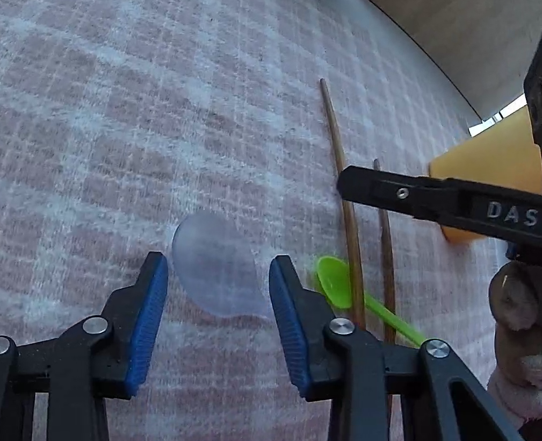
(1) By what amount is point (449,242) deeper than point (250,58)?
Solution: 122 millimeters
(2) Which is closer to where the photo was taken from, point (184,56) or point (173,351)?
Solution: point (173,351)
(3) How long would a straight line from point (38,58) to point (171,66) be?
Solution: 68 millimeters
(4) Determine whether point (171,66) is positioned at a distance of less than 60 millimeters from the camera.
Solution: no
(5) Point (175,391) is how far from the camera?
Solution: 116 millimeters
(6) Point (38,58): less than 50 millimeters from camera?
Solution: no
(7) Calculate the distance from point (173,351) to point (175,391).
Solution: 17 millimeters
